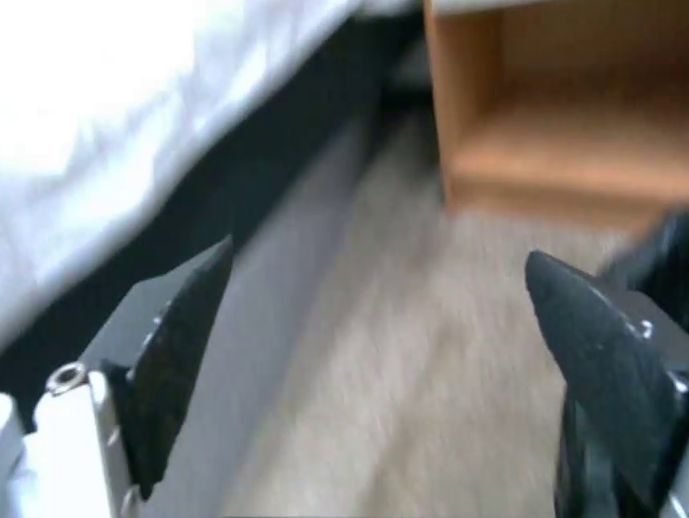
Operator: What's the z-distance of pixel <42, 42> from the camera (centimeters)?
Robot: 25.6cm
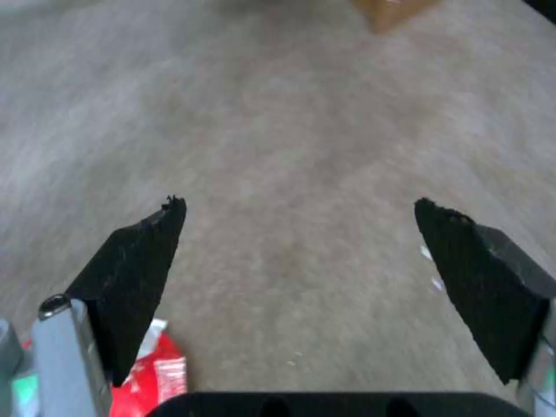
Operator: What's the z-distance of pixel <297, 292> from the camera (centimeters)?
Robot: 30.4cm
